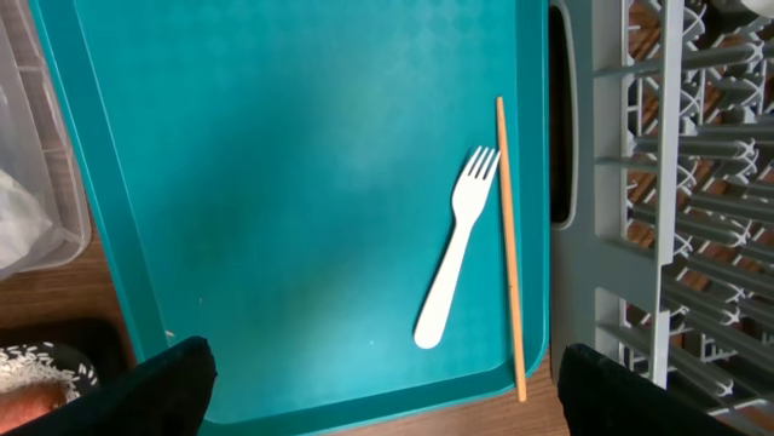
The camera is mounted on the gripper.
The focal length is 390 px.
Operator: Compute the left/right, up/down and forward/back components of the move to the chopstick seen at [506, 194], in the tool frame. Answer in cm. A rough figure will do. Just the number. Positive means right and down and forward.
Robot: (9, 4, 19)
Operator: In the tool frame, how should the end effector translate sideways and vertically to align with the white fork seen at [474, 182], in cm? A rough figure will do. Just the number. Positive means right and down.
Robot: (6, 3)
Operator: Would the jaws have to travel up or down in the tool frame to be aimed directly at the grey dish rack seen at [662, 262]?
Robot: down
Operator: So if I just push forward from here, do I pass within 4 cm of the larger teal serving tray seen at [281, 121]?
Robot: no
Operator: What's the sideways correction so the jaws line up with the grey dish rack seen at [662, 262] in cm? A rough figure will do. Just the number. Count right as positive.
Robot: 15
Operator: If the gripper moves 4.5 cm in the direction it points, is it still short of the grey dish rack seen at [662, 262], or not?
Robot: yes
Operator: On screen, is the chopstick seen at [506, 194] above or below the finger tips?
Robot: above
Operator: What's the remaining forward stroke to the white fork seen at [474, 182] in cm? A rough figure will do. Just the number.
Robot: 19
